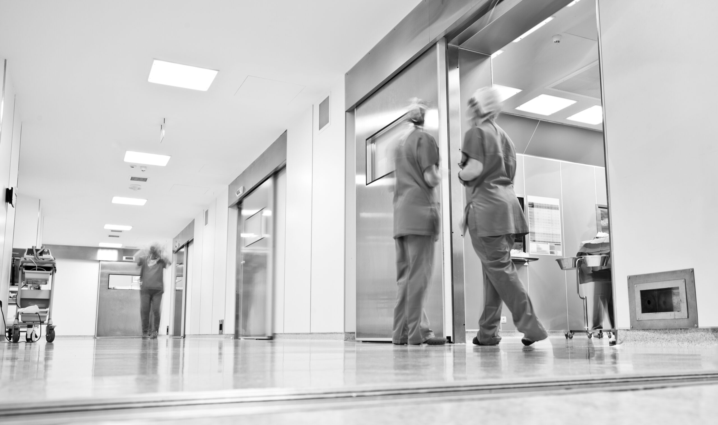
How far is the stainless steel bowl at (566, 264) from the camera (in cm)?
582.4
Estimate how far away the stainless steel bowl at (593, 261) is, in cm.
538.7
